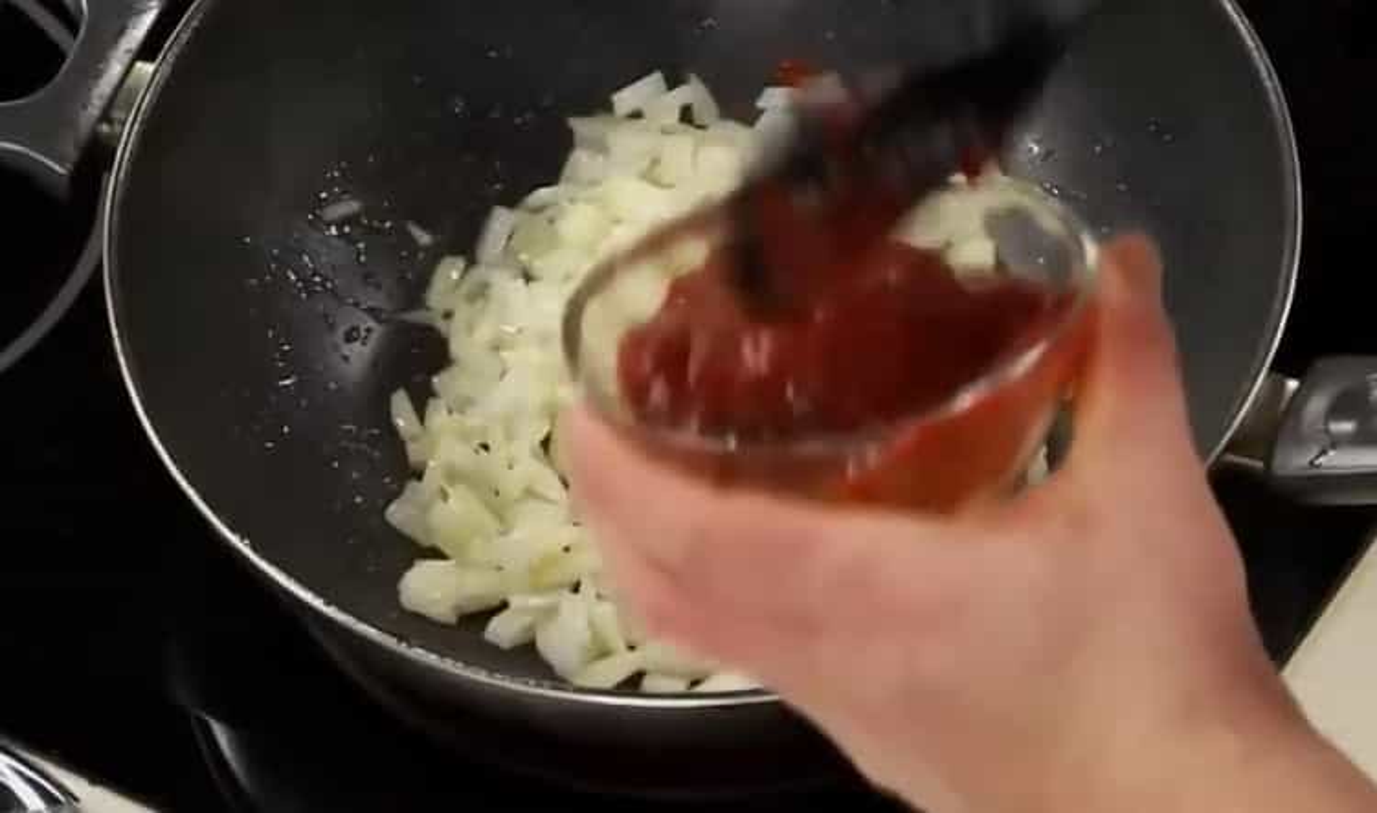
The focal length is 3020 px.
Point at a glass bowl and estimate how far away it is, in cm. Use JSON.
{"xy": [898, 439], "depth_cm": 61.4}
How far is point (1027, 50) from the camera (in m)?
0.626
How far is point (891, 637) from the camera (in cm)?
61.6
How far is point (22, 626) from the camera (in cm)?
91.8
